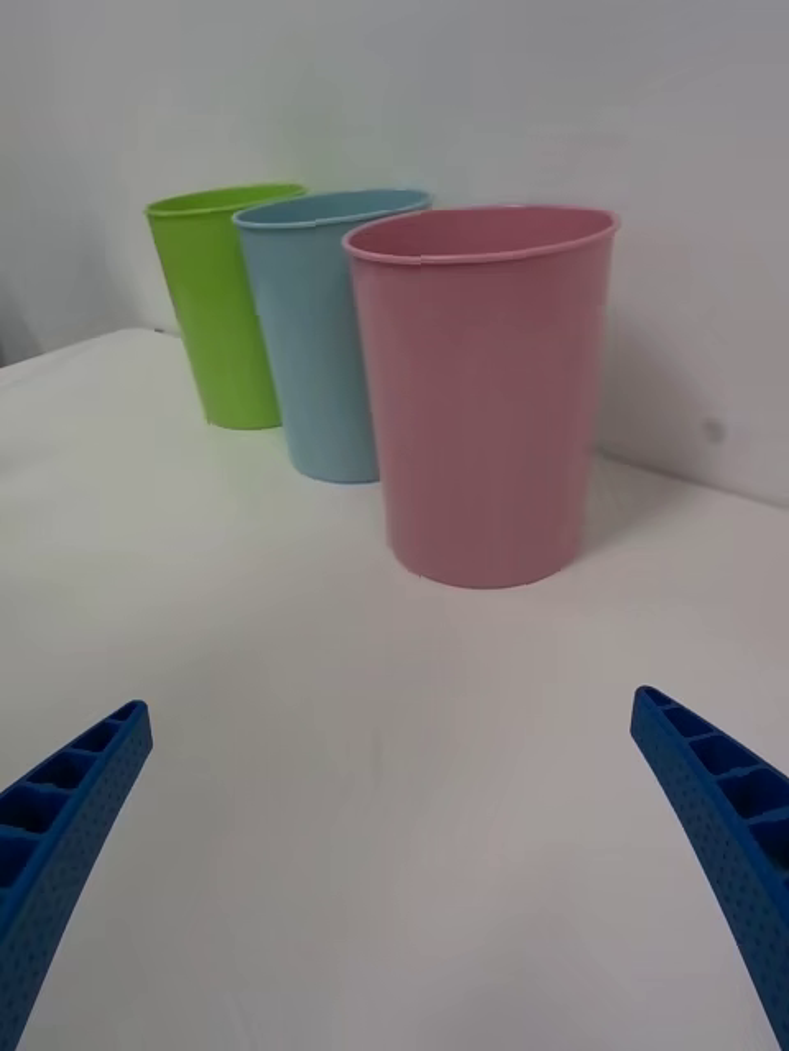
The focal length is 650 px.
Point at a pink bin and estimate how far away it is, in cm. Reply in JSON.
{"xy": [484, 370], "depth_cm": 35.5}
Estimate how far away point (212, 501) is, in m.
0.580
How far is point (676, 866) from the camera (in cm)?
28.1
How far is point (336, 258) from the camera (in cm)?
46.7
